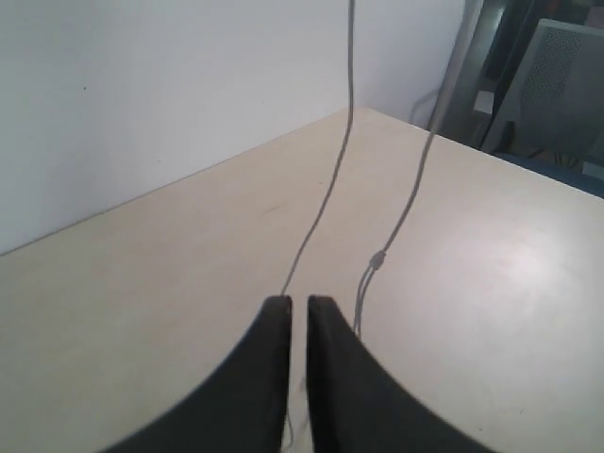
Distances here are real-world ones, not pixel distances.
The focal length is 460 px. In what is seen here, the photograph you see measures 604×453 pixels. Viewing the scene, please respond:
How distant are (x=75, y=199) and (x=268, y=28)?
1.196 ft

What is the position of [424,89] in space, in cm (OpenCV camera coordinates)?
(35.6, -33.3, 134.1)

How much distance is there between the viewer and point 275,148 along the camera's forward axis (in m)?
0.81

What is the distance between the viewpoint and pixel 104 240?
1.816 feet

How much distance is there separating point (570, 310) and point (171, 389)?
46.4cm

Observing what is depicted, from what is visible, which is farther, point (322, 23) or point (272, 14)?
point (322, 23)

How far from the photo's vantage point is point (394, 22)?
1.00 m

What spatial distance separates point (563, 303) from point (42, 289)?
0.59m

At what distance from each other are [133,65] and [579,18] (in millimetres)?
3086

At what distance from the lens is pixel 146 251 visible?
0.55 meters

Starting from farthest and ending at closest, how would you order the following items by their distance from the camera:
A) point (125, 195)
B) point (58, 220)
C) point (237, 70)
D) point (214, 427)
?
point (237, 70) → point (125, 195) → point (58, 220) → point (214, 427)

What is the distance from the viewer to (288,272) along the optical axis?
1.804ft

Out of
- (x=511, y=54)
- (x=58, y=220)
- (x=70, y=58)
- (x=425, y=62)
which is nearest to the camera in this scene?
(x=70, y=58)

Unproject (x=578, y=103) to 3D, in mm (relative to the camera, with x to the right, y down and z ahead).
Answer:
(828, -303, 1395)

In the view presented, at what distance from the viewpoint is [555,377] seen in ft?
1.56

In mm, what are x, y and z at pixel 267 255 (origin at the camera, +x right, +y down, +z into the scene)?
(-40, 62, 571)

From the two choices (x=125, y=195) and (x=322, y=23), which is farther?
(x=322, y=23)

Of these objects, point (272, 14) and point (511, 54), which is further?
point (511, 54)

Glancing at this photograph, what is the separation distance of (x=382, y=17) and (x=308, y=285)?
2.159 feet

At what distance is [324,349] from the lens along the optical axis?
3.59 inches

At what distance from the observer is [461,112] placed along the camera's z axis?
6.994 feet

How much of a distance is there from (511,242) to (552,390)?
0.25m

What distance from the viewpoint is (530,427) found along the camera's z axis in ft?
1.39
